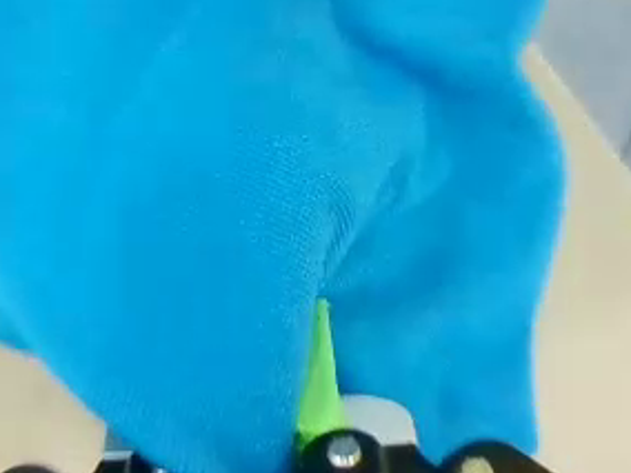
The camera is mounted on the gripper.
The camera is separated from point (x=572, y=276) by 37.1cm.
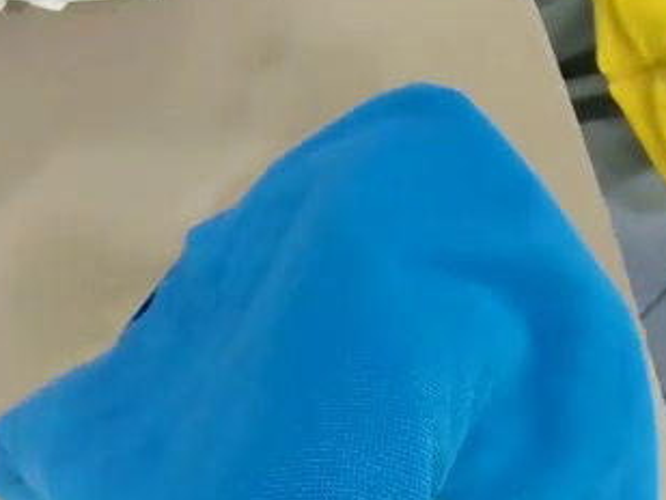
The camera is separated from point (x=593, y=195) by 57.5cm.
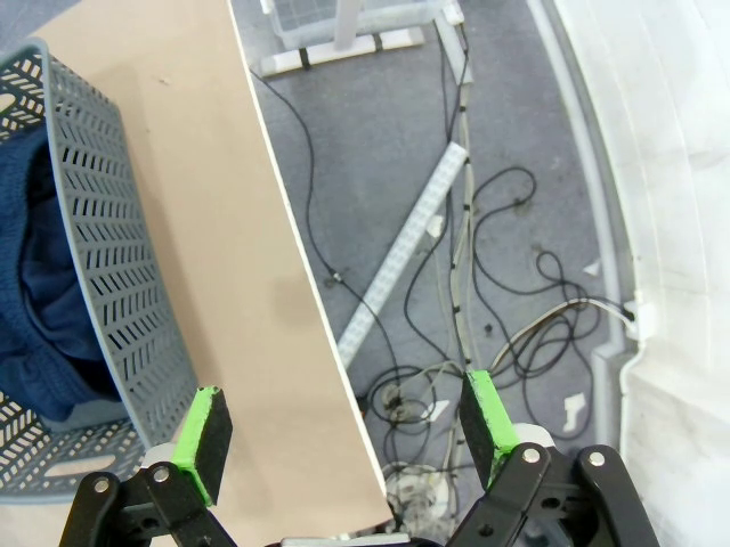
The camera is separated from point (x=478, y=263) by 125.4cm.
